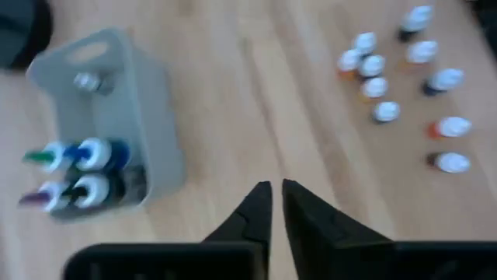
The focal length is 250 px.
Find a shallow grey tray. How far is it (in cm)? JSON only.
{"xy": [125, 112], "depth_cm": 34.8}
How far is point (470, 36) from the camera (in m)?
0.25
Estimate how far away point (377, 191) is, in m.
0.27
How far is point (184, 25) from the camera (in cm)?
33.6
